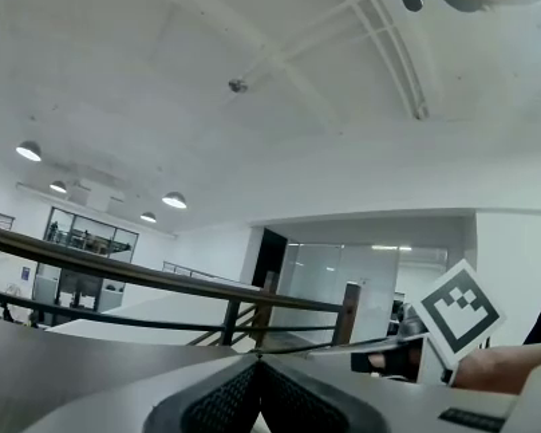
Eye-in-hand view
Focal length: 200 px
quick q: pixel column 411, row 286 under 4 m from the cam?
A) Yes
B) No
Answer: B
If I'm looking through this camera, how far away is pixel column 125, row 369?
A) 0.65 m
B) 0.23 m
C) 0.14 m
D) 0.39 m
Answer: D
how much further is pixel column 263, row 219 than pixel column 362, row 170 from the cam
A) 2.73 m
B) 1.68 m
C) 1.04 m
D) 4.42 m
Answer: C
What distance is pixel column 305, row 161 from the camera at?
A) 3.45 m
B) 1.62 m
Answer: A
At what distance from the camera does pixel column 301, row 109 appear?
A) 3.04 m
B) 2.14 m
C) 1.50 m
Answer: A
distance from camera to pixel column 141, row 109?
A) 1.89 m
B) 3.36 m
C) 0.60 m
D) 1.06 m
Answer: B
